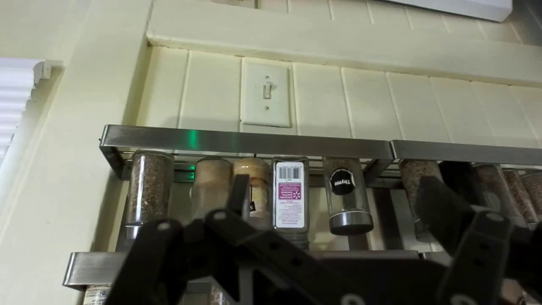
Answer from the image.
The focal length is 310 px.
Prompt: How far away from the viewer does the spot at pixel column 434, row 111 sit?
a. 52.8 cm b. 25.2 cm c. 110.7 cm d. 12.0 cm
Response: a. 52.8 cm

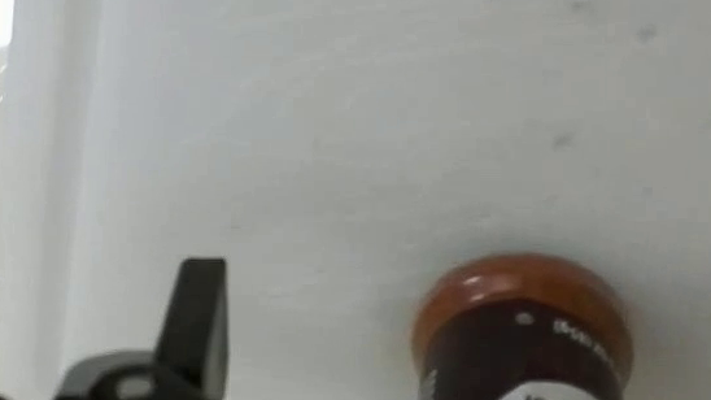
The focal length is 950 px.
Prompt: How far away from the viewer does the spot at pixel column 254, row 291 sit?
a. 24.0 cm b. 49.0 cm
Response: a. 24.0 cm

